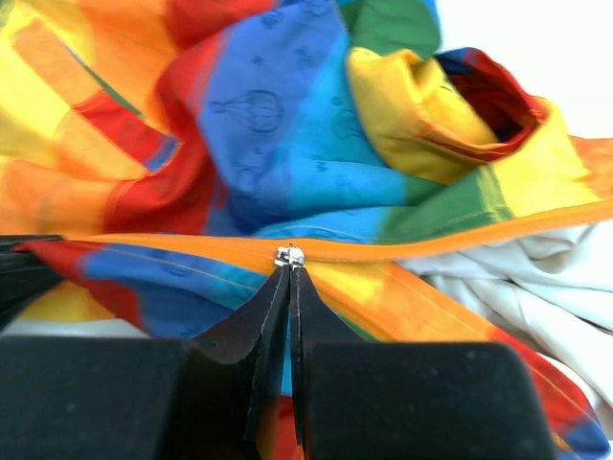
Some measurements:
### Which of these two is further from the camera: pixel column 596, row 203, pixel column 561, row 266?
Pixel column 561, row 266

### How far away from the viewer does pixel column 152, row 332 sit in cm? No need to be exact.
18 cm

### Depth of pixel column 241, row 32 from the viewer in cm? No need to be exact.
19 cm

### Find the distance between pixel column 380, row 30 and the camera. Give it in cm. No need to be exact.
19 cm

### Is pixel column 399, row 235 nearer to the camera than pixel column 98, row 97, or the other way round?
Pixel column 399, row 235

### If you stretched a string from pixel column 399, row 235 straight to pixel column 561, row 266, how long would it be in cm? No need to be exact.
9 cm

